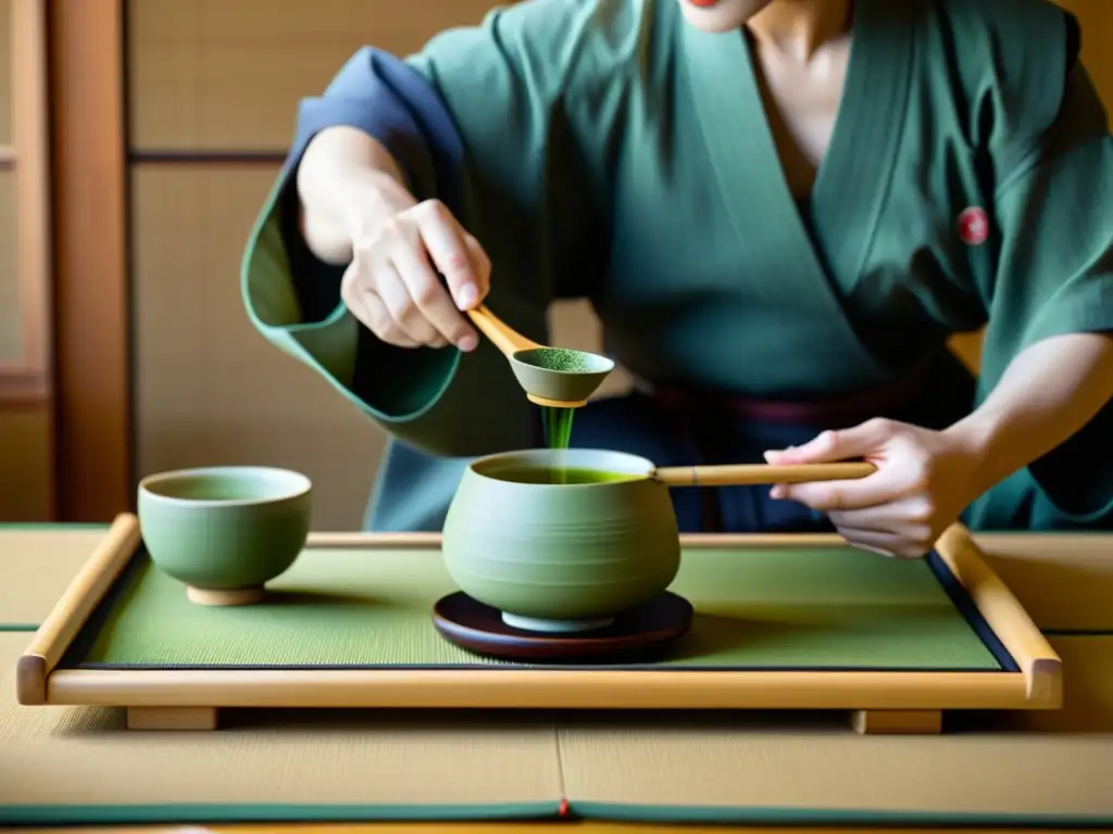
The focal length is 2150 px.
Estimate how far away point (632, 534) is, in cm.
116.9
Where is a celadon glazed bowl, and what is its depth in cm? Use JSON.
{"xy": [560, 536], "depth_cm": 116.0}
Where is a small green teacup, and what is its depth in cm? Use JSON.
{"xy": [225, 528], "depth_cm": 123.8}
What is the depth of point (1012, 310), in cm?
160.1
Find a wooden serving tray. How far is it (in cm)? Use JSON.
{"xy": [399, 654], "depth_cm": 118.2}
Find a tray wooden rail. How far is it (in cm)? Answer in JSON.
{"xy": [547, 685], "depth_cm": 112.9}
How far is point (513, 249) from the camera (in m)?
1.662
